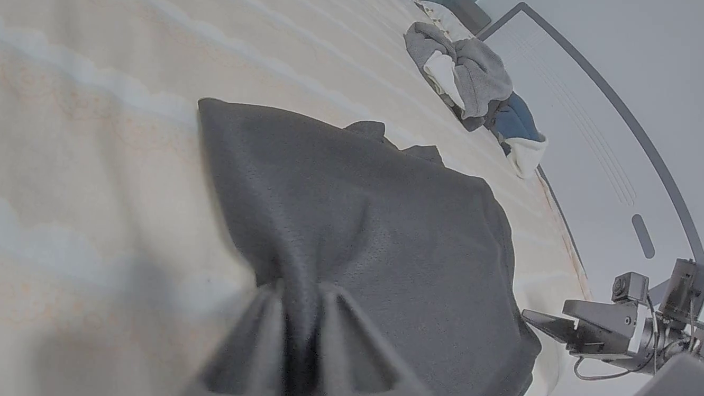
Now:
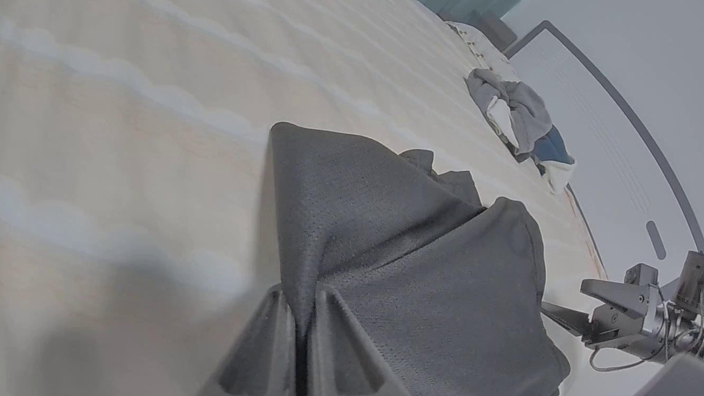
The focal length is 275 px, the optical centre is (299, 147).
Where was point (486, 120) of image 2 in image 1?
[424, 76]
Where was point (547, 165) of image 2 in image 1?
[512, 144]
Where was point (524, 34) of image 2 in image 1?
[499, 17]
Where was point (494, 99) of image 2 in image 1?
[436, 53]
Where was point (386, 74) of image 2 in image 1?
out of view
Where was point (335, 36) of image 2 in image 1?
out of view
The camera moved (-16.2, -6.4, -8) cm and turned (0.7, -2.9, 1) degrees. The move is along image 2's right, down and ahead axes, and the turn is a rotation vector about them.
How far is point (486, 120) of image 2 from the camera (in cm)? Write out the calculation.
Match in image 1: (424, 76)
Lens distortion: too large to triangulate
Depth ≈ 51.1 cm
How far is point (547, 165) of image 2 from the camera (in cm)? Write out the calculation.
Match in image 1: (512, 144)
Lens distortion: too large to triangulate
Depth ≈ 63.0 cm
